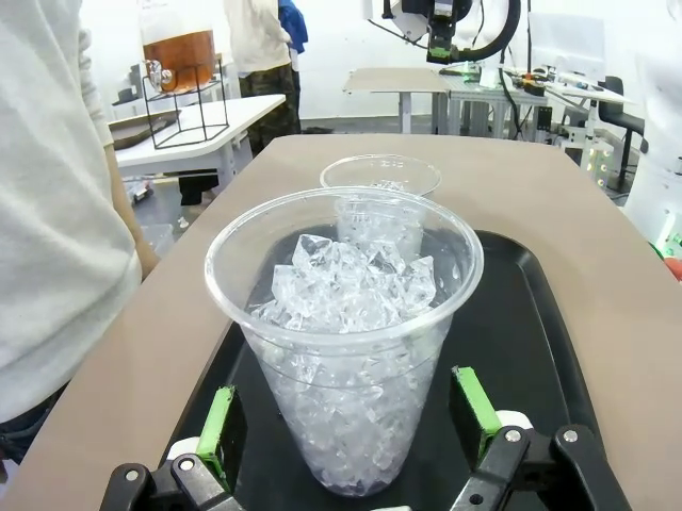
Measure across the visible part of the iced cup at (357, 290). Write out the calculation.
Physical size ≈ 10.1 cm
Endpoints: (302, 192), (423, 405)
Size in the image = √((423 - 302)² + (405 - 192)²) = 245 px
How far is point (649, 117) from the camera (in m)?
0.490
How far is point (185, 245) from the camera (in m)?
0.418
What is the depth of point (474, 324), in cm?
30.2
